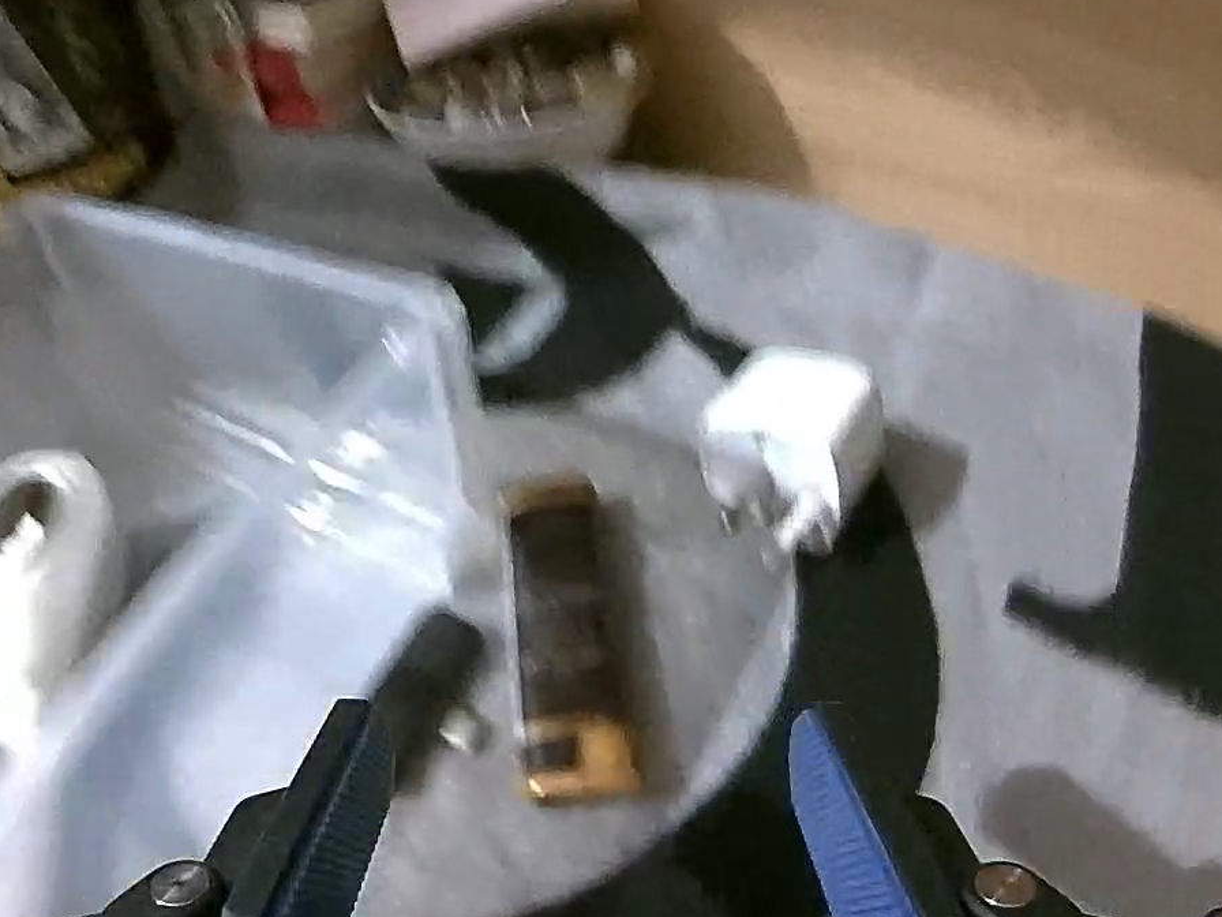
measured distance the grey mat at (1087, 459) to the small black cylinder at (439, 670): 188 millimeters
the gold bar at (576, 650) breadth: 23 millimeters
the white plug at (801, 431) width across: 42 millimeters
